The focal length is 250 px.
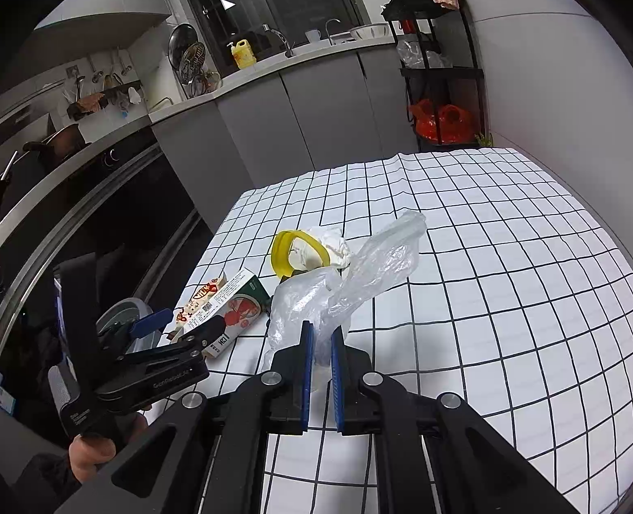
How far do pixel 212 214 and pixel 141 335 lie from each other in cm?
83.5

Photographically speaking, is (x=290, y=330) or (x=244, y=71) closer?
(x=290, y=330)

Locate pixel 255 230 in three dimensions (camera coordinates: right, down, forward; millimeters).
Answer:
(-111, -49, 447)

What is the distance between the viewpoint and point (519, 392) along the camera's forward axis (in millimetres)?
130

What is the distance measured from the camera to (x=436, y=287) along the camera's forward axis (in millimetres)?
238

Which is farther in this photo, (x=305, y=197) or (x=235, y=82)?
(x=235, y=82)

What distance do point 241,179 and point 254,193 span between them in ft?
2.33

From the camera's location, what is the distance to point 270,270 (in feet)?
1.14

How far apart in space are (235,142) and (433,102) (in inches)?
38.06

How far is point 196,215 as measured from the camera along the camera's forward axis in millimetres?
863

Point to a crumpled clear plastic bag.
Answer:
[351, 276]

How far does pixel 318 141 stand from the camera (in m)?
1.15

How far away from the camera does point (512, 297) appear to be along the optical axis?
19.4 centimetres

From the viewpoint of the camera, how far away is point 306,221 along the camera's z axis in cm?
41.3

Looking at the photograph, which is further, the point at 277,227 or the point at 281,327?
the point at 277,227

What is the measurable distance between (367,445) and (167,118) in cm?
106.3

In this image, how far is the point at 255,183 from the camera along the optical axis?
52.75 inches

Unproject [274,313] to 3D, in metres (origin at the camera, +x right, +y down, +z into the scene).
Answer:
(-0.027, 0.035, 0.152)
